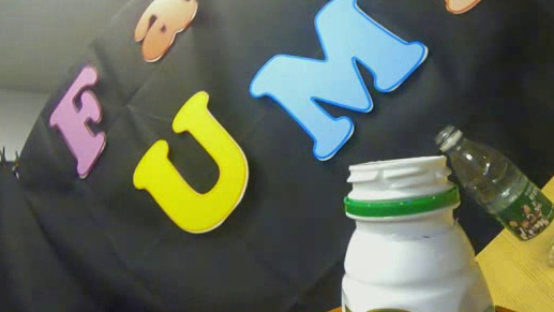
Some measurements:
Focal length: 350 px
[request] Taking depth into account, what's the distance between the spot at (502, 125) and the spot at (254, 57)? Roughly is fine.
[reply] 566 mm
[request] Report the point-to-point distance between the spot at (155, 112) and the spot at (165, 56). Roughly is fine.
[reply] 170 mm
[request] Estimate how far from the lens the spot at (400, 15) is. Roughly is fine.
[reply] 672 mm
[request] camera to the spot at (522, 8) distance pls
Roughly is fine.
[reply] 566 mm
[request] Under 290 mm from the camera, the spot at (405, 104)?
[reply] no
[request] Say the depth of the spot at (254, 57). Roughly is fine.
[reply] 788 mm
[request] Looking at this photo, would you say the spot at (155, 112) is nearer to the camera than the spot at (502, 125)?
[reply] no
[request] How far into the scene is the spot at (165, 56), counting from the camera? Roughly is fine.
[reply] 900 mm
